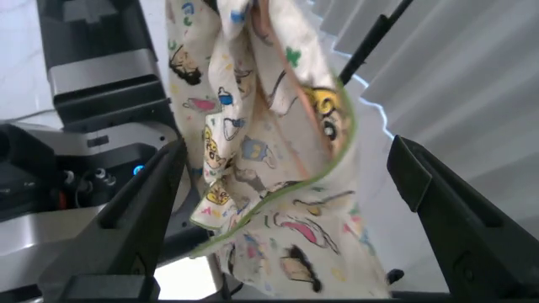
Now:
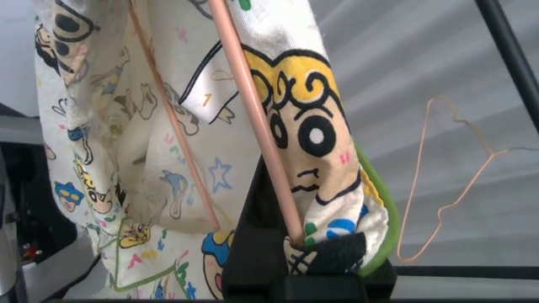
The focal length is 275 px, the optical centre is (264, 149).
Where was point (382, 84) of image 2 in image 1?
[532, 64]
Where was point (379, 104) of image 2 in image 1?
[531, 89]
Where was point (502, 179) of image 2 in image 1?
out of view
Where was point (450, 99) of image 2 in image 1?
out of view
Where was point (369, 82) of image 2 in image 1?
[510, 66]
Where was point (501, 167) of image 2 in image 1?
out of view
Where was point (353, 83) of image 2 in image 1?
[486, 72]
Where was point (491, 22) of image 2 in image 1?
out of view
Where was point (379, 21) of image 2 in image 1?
out of view
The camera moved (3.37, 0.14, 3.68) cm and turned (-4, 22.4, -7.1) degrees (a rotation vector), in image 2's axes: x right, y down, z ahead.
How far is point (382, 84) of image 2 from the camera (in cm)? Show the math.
Same point in image 1: (532, 64)
Lens distortion: too large to triangulate
Estimated depth ~ 113.0 cm
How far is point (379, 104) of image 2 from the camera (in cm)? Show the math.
Same point in image 1: (531, 89)
Lens distortion: too large to triangulate
Estimated depth ~ 115.4 cm
